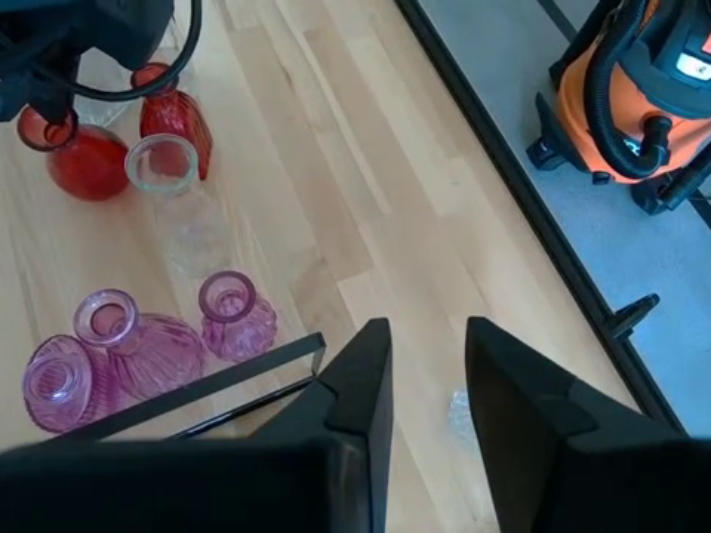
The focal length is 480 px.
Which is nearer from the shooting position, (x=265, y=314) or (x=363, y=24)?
(x=265, y=314)

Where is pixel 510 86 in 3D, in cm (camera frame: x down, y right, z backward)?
(-69.3, 59.8, -181.8)

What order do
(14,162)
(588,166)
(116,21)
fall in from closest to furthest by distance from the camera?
1. (116,21)
2. (14,162)
3. (588,166)

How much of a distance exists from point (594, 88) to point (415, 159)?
0.888m

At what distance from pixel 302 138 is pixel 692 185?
121.4 cm

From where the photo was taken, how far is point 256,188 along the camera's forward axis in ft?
1.753

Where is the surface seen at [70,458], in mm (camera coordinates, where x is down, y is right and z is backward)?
(14, -21, -37)

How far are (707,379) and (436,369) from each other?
1.378 m

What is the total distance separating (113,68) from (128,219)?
148 millimetres

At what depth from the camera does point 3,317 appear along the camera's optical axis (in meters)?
0.454

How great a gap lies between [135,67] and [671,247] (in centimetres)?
174.7

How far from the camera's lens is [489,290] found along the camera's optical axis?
51.8cm

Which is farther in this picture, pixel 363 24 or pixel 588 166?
pixel 588 166

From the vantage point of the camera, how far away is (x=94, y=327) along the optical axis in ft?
0.942

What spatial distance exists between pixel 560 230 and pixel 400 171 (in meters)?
0.197

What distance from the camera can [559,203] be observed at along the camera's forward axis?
5.203 ft

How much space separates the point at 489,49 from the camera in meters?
1.888

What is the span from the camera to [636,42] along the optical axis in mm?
1266

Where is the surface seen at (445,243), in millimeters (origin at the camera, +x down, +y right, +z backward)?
(-26, 101, -534)

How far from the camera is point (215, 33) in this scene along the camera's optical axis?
2.015 ft

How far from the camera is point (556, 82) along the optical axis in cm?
164.5

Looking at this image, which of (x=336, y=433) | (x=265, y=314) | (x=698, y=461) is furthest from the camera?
(x=265, y=314)

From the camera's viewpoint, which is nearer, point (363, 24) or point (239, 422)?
point (239, 422)
